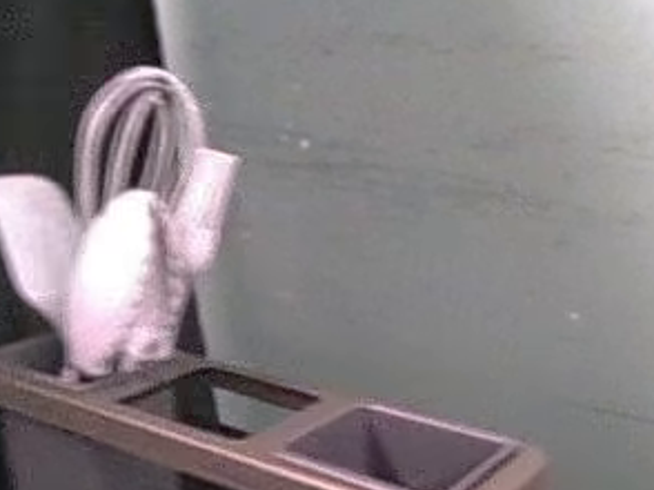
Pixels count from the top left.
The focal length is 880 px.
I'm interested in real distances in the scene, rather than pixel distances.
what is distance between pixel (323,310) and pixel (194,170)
It's about 0.67m.
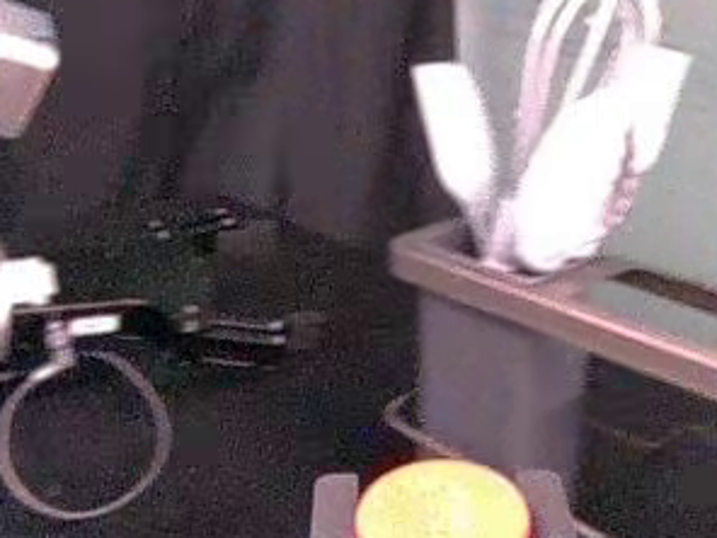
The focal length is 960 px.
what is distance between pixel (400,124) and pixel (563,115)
It's about 0.71m.
